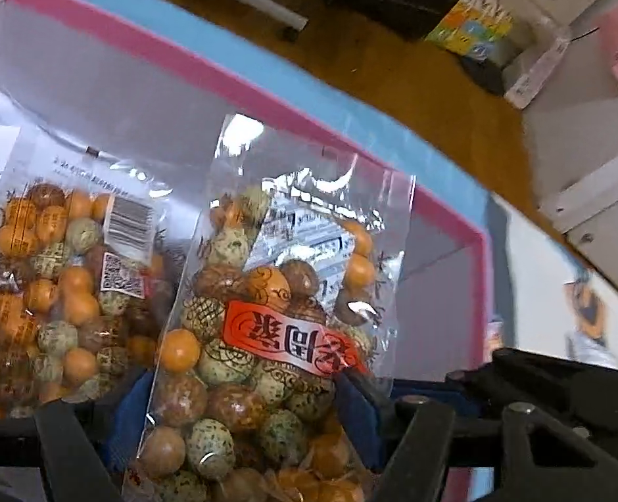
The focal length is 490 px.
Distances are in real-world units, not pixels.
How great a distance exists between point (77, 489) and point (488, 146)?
1507mm

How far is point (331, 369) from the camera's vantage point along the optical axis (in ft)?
0.52

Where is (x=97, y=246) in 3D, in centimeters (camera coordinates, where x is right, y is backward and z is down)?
(-9.7, -21.3, -0.2)

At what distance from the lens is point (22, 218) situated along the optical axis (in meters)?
0.20

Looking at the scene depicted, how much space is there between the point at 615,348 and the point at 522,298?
0.20m

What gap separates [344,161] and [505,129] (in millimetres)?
1513

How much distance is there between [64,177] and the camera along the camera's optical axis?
25.0cm

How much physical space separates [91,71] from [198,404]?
0.564ft

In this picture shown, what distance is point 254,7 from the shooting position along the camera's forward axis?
1.09 m

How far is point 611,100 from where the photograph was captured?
48.65 inches

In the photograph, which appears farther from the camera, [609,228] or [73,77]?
[609,228]

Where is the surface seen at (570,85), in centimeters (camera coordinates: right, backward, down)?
(90.1, -143.1, -55.4)

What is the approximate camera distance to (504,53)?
1.62 metres

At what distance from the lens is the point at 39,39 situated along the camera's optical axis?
0.648 ft

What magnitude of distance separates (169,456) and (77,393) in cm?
6.8

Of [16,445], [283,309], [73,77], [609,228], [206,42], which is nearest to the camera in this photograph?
[16,445]

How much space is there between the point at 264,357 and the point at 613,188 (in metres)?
1.44

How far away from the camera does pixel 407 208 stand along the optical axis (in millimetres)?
212

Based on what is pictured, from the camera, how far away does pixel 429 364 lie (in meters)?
0.26

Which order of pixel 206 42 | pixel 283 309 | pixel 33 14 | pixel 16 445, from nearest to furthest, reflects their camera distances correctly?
1. pixel 16 445
2. pixel 283 309
3. pixel 33 14
4. pixel 206 42

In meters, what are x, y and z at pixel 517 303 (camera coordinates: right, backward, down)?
(0.192, -0.422, 0.046)

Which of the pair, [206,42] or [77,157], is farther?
[206,42]

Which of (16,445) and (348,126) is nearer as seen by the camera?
(16,445)
